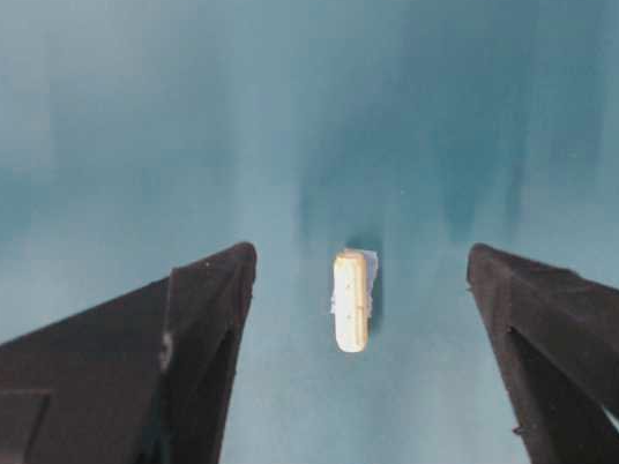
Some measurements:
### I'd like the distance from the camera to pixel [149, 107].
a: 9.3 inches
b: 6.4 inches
b

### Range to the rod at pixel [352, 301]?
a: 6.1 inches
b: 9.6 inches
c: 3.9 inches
a

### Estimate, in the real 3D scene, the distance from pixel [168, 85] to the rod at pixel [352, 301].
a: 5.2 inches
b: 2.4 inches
b

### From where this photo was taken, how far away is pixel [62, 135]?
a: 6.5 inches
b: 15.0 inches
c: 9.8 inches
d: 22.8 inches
a

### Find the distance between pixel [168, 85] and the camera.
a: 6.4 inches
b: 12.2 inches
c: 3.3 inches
a

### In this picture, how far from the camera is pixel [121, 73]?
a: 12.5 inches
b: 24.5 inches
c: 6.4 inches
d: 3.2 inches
c

